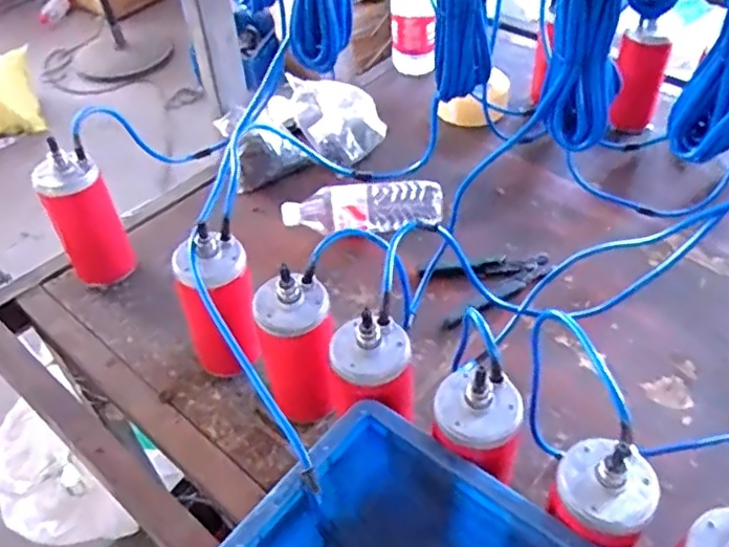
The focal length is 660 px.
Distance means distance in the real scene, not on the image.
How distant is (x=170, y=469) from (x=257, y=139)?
77.5 cm

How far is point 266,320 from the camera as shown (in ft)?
2.08

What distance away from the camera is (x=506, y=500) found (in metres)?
0.54

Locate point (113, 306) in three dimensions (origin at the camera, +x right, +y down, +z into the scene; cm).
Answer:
(-33.5, 4.4, 89.8)

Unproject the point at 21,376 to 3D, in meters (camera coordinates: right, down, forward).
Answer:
(-0.402, 0.121, 0.792)

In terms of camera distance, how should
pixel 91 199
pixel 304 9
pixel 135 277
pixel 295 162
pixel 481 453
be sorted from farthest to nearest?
pixel 295 162 > pixel 135 277 > pixel 91 199 > pixel 304 9 > pixel 481 453

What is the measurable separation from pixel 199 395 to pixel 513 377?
37.1 cm

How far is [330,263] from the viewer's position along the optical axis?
35.14 inches

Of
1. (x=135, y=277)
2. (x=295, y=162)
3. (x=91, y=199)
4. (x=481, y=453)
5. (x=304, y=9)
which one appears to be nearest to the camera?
(x=481, y=453)

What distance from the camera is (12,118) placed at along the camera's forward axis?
2.45 m

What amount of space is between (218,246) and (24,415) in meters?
0.85

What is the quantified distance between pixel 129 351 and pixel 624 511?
59.7 centimetres

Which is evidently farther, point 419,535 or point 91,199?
point 91,199

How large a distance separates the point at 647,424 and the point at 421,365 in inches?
10.37

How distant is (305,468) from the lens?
1.798 ft

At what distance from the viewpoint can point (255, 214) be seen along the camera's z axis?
0.99 m

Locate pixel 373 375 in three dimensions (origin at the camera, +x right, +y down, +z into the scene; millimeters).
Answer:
(8, 92, 595)

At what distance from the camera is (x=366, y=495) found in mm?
575

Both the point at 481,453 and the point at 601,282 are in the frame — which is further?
the point at 601,282

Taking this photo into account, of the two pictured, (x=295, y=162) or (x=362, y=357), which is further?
(x=295, y=162)

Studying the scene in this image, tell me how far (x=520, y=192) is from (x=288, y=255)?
0.36 metres

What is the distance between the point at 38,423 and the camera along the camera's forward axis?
1.32m

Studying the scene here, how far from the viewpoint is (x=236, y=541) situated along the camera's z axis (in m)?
0.51
